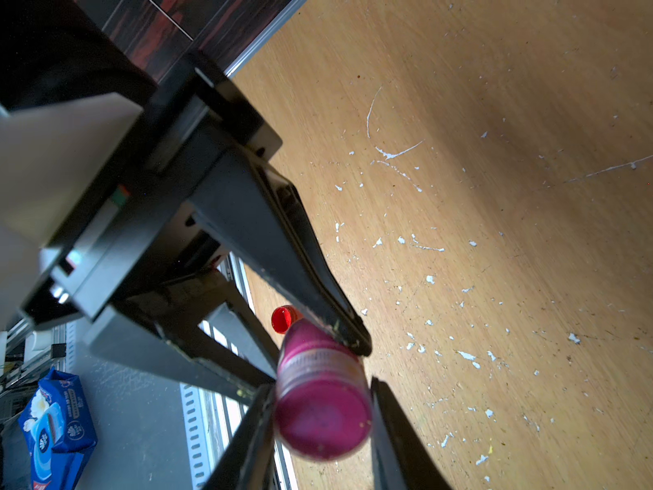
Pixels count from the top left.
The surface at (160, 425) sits 42.8 cm from the camera.
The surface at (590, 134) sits 24.7 cm from the camera.
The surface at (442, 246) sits 28.7 cm from the camera.
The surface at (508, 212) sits 26.5 cm from the camera.
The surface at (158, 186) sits 7.7 cm from the camera.
